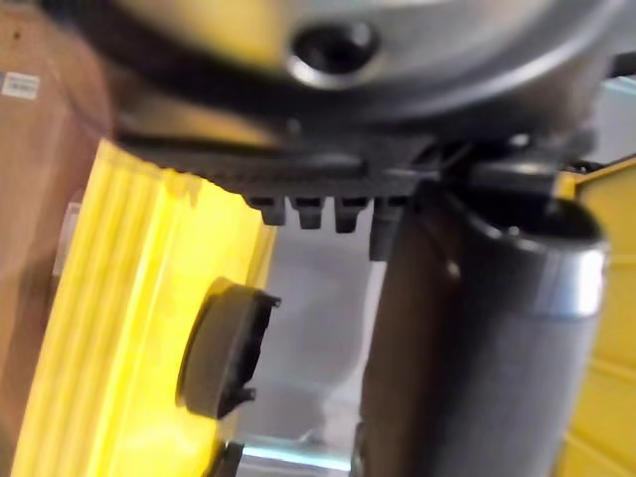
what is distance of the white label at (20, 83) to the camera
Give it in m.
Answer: Approx. 0.315m.
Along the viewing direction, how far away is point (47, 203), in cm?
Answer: Approx. 32.9cm.
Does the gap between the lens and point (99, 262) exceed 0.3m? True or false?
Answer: False.
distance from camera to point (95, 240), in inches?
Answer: Approx. 6.2in.
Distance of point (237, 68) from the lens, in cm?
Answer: Approx. 4.1cm.
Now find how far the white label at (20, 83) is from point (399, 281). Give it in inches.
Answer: Approx. 18.8in.
